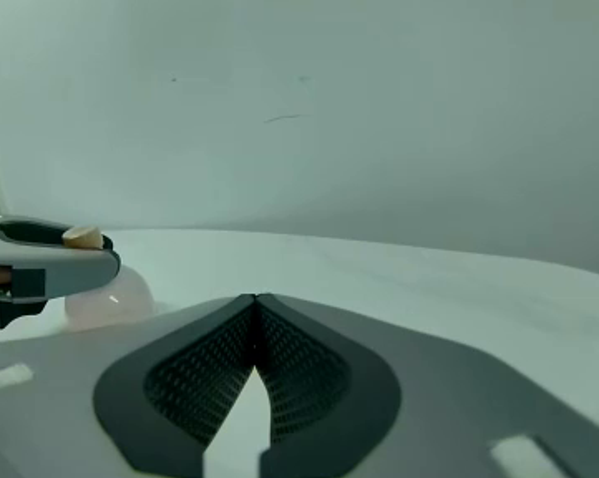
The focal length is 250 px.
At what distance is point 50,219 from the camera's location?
1.421 feet

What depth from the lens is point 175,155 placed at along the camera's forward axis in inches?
13.44

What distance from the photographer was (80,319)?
15.6 cm

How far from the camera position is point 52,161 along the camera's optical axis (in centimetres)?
36.5

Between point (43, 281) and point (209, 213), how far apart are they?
0.281 metres

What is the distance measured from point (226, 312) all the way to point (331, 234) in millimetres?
287

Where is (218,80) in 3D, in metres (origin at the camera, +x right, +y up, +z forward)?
(-0.110, 0.217, 0.288)

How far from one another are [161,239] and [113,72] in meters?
0.299

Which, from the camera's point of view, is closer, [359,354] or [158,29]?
[359,354]

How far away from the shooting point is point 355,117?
300mm

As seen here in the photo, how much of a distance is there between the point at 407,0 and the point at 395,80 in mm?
112

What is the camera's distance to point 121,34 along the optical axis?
252mm

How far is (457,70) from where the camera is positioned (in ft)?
0.853

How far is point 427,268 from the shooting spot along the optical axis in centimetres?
28.1

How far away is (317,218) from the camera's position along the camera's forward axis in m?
0.366

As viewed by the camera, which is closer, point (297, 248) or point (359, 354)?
point (359, 354)

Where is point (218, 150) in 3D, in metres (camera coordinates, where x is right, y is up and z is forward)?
(-0.117, 0.127, 0.333)

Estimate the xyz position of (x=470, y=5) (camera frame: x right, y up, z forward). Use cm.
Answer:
(24.8, 28.9, 21.6)

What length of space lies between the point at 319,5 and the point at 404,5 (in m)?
0.113

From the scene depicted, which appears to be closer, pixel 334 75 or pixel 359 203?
pixel 334 75

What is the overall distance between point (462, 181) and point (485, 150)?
0.182 ft
